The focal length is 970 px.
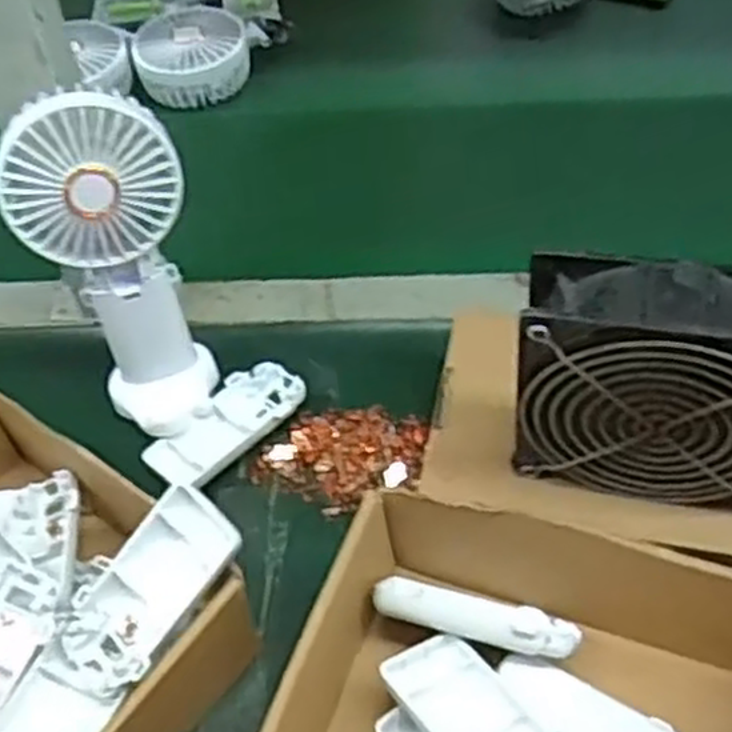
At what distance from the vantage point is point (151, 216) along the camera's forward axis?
19.53 inches

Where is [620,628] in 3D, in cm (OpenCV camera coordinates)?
(12.5, 12.9, 48.0)

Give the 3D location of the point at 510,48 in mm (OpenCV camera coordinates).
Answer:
(120, -264, 813)

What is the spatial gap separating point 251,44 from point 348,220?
16.0 cm

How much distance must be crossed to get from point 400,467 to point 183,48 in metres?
0.400

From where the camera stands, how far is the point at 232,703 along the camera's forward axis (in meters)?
0.471

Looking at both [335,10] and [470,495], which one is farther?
[335,10]

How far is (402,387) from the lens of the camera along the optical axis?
1.888ft

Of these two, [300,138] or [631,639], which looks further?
[300,138]

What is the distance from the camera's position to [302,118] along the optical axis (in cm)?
79.6

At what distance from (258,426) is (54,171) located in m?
0.177

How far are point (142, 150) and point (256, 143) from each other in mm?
337

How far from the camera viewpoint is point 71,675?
43.8cm

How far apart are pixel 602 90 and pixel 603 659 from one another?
0.487m

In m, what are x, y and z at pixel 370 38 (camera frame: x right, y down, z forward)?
(0.003, -0.271, 0.805)

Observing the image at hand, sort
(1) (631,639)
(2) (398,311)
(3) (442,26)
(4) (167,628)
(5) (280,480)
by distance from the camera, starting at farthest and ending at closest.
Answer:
(3) (442,26), (2) (398,311), (5) (280,480), (1) (631,639), (4) (167,628)

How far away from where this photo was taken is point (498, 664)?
45.0 cm

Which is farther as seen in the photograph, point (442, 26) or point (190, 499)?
point (442, 26)

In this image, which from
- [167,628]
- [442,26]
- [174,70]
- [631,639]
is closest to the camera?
[167,628]

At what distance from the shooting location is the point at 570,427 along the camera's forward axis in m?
0.433

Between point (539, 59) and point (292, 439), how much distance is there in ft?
1.411

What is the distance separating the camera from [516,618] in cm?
47.7

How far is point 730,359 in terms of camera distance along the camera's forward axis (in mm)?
374
